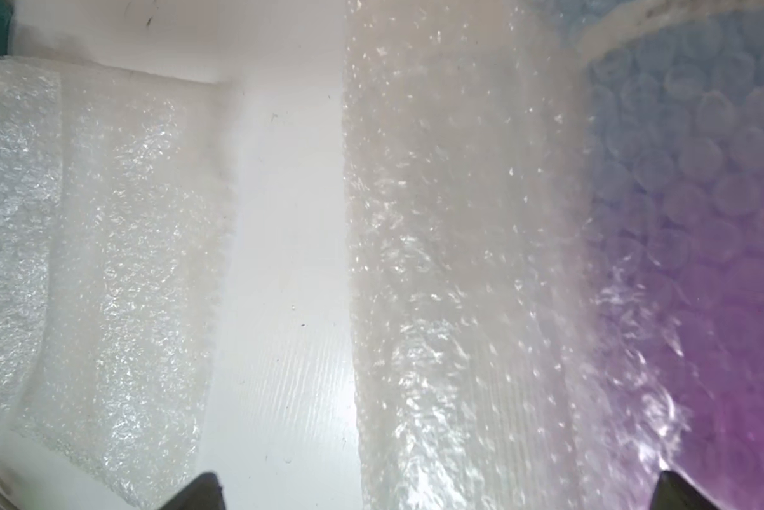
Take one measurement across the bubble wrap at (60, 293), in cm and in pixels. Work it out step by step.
Physical size ≈ 28.9 cm
Edge pixels: (41, 441), (91, 66)
Apparent size = √((91 - 41)² + (441 - 66)²) = 378 px
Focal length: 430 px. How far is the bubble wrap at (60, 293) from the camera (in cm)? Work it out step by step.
Distance = focal length × physical size / apparent size = 430 × 28.9 / 378 = 32.9 cm
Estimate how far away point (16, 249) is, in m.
0.346
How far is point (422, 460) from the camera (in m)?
0.154
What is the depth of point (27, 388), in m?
0.360
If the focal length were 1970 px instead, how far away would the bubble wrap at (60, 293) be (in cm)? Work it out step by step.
Distance = focal length × physical size / apparent size = 1970 × 28.9 / 378 = 150.6 cm
